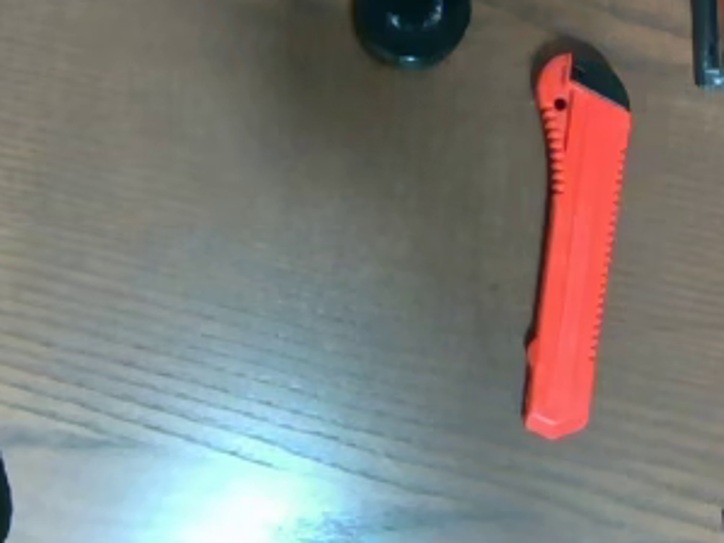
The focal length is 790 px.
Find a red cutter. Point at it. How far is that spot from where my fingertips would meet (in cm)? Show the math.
Where the fingertips would meet: at (354, 476), depth ≈ 9.5 cm
Red cutter: at (579, 90), depth ≈ 30.7 cm
Ahead = object depth - fingertip depth = 30.7 - 9.5 = 21.2 cm
Right of the fingertips ≈ 8.6 cm
Down from the fingertips ≈ -7.5 cm
Total distance = √(ahead² + right² + down²) = √(21.2² + 8.6² + (-7.5)²) = 24.1 cm
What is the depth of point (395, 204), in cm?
31.7
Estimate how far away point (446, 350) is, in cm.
31.3
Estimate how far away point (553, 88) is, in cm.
31.0
